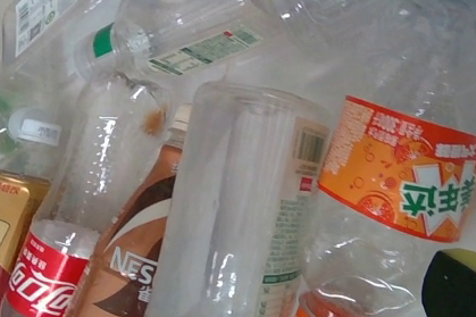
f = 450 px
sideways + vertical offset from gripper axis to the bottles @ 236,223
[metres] The gripper should go 0.014 m right and 0.061 m down.
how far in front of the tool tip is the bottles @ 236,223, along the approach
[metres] Something like 0.084 m.
